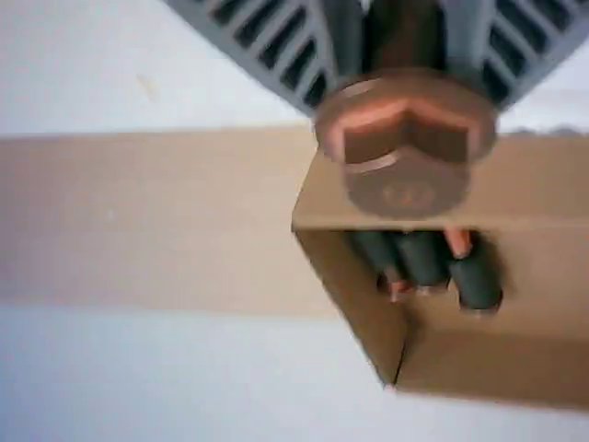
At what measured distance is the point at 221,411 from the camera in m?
0.41

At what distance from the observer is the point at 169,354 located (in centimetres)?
40.9

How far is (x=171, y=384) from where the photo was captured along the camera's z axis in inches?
16.48

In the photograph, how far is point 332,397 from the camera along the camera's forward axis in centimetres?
37.0

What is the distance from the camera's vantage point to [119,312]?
410 millimetres

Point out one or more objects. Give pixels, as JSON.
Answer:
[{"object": "box", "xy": [369, 349]}]
